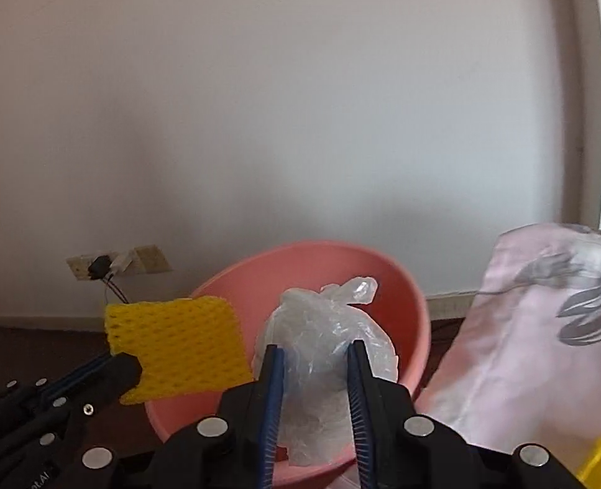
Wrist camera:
Between the spot at pixel (82, 310) and the spot at pixel (386, 198), the object deeper in the scene is the spot at pixel (82, 310).
For the spot at pixel (328, 411) versus the spot at pixel (70, 107), closer to the camera is the spot at pixel (328, 411).
The range from the camera to the spot at pixel (49, 447) is 10.1 cm.
Taking the spot at pixel (132, 380) as the reference, the spot at pixel (12, 106) is farther away by 62.0 cm.
